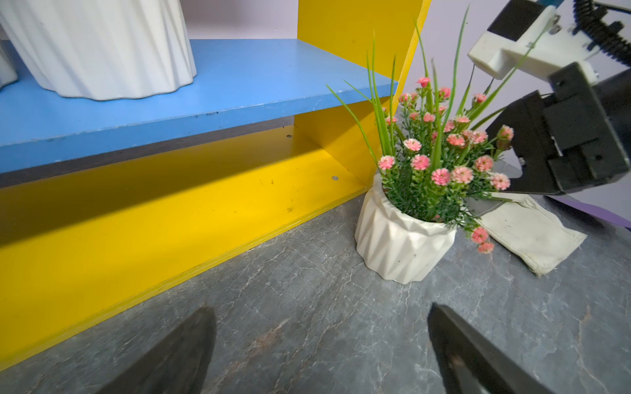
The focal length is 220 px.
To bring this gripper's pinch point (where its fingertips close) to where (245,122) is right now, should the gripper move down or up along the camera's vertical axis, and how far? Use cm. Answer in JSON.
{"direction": "up", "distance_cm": 9.7}

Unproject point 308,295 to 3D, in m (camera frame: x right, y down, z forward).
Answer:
(-0.009, 0.090, 0.211)

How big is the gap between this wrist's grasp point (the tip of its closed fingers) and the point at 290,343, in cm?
10.9

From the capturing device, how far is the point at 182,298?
19.7 centimetres

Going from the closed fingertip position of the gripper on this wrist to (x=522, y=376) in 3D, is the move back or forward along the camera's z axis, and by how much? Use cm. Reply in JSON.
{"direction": "back", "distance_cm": 3.7}

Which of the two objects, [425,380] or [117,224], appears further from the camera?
[117,224]

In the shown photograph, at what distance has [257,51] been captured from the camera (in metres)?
0.26

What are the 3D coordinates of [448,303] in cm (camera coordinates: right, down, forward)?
(13.0, 10.2, 22.1)

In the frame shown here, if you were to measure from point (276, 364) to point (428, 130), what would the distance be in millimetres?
197

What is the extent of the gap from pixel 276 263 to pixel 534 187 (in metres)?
0.21

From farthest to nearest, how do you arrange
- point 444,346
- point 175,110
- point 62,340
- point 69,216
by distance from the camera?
point 69,216 > point 62,340 > point 175,110 > point 444,346

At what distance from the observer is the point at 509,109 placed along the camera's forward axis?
15.7 centimetres

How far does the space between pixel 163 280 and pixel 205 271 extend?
34 mm

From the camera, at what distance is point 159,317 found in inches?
7.24

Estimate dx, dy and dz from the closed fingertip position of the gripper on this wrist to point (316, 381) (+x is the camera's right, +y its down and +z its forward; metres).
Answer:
(-0.002, 0.081, 0.070)

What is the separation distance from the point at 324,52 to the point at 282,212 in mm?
204

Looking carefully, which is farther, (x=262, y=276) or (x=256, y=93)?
(x=262, y=276)

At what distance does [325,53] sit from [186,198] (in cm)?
24.5

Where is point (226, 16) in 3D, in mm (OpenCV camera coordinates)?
(-170, -308, 409)

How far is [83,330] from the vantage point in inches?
6.76

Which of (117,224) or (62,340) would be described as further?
(117,224)

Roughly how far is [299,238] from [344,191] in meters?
0.10

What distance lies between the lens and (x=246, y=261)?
22.9 centimetres

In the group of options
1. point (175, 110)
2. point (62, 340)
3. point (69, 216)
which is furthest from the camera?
point (69, 216)

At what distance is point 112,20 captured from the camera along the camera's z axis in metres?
0.12

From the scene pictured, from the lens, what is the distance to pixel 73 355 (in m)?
0.16

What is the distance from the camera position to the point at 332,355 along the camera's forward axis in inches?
7.02
